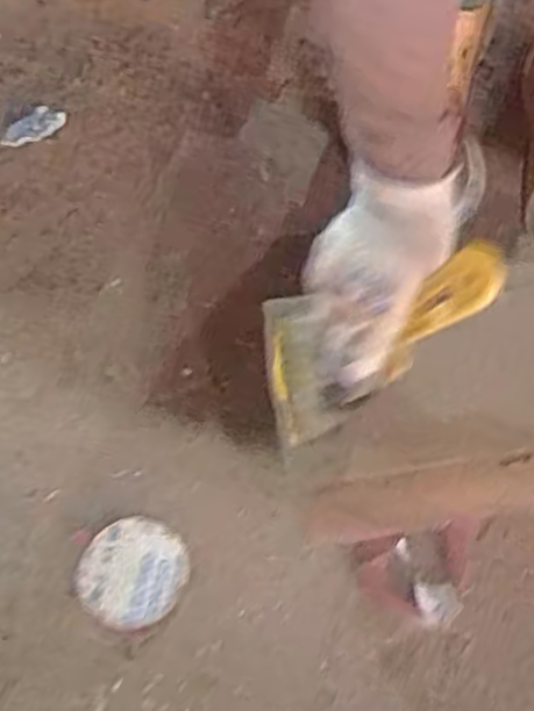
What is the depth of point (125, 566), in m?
0.633
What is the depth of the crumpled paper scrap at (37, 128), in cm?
78.2
